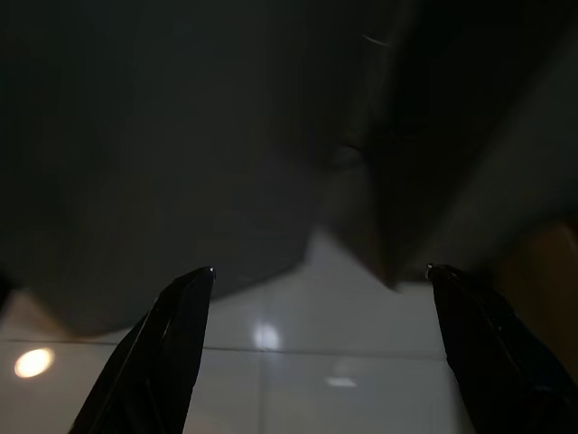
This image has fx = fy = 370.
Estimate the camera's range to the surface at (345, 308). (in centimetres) ~92.4 cm
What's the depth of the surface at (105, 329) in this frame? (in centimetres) ~80.4 cm
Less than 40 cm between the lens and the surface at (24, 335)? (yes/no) no
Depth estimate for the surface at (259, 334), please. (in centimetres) ~86.3 cm
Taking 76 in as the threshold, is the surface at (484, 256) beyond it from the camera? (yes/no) no
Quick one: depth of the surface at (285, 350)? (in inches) ~33.5 in
